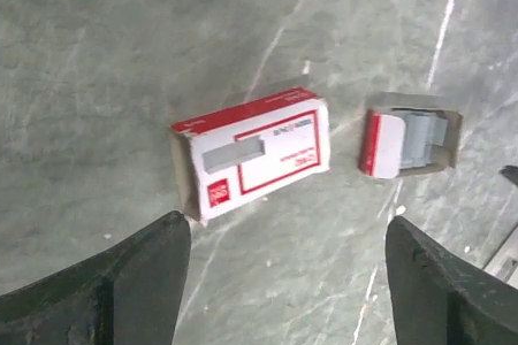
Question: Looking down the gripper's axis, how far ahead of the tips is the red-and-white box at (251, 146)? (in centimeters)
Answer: 5.2

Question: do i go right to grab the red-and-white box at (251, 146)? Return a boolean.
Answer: false

